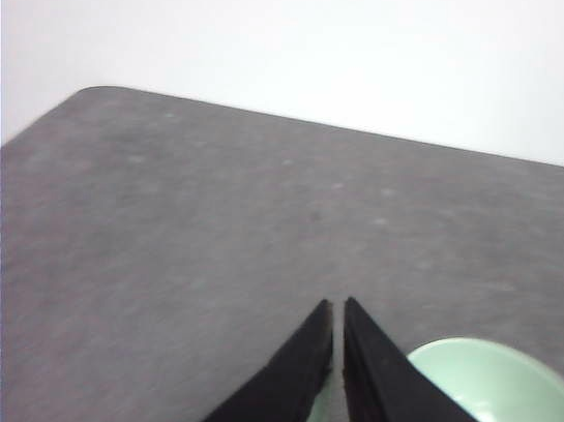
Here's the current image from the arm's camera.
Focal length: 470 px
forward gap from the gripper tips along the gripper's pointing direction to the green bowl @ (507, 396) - 16.0 cm.
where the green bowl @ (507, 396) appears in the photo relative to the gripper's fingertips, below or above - Below.
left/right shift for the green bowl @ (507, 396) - 11.8 cm to the right.
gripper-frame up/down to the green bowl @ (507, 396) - 17.7 cm down.
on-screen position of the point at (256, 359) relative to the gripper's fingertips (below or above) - Below.
